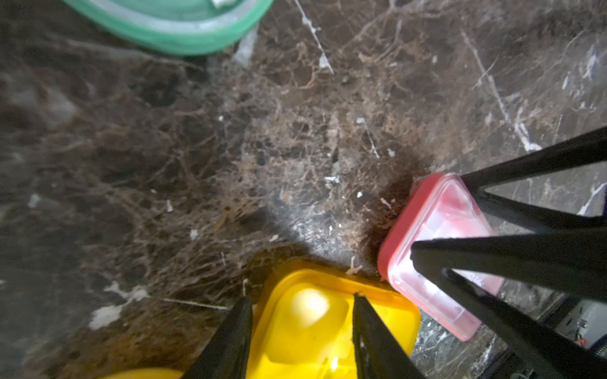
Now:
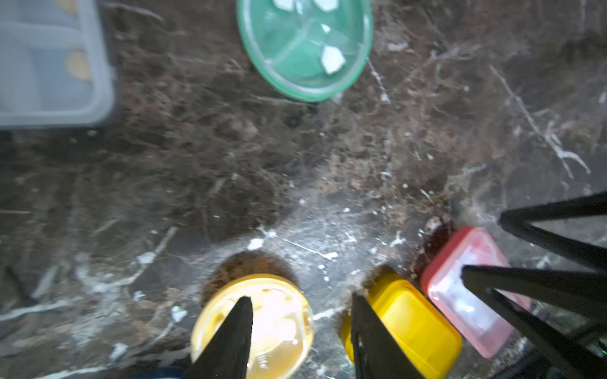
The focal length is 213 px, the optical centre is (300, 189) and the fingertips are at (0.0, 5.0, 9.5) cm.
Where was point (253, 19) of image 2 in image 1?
out of view
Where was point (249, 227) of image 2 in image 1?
[86, 290]
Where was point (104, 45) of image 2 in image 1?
out of view
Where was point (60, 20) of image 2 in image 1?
out of view
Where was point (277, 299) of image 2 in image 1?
out of view
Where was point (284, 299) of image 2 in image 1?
out of view
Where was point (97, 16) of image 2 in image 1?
out of view
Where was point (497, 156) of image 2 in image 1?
[468, 150]
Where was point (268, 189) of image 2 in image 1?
[120, 219]
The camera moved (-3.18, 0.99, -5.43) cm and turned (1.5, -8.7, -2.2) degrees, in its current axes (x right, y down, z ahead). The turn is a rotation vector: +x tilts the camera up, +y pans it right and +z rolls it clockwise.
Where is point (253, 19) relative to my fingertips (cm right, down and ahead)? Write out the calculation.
Same point in image 1: out of view, so can't triangulate
Depth ≈ 10.9 cm
Right of the camera ≈ -2.4 cm
Down from the camera ≈ -8.2 cm
From the fingertips = (right, down, depth) − fingertips = (-2.4, -8.2, 10.9) − (0.0, 5.0, 9.5) = (-2.4, -13.2, 1.4) cm
Between the fingers? no
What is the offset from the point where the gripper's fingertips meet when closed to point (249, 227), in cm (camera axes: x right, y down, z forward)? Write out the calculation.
Same point in image 1: (86, 290)
Lens distortion: small
Corrected for the turn = (86, 290) rotated by (-1.5, 8.7, 2.2) degrees = (138, 277)
Parallax in x = 138 − 249 = -111 px
Pixels from centre = 138 − 300 = -162 px
Depth = (focal length × move right − pixels from centre × move ahead) ÷ parallax = (213 × (-3.18) − (-162) × (-5.43)) ÷ (-111) = (-677.34 − 879.66) ÷ (-111) = -1557 ÷ (-111) = 14.0 cm
Right of the camera ≈ -3.4 cm
Down from the camera ≈ 2.3 cm
From the fingertips = (right, down, depth) − fingertips = (-3.4, 2.3, 14.0) − (0.0, 5.0, 9.5) = (-3.4, -2.7, 4.5) cm
Between the fingers? no
